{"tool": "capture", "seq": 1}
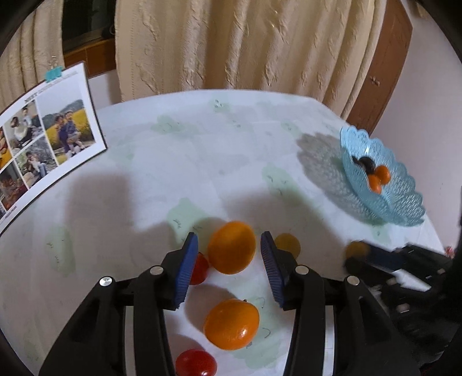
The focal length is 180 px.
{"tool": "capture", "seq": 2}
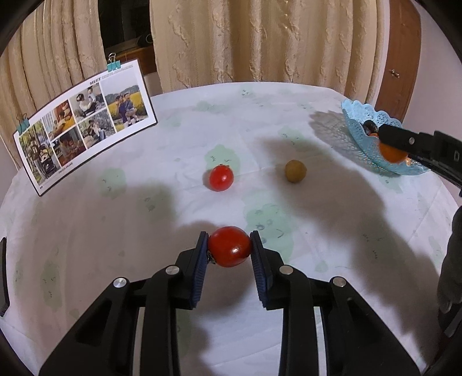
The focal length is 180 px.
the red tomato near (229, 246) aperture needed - 27 mm.
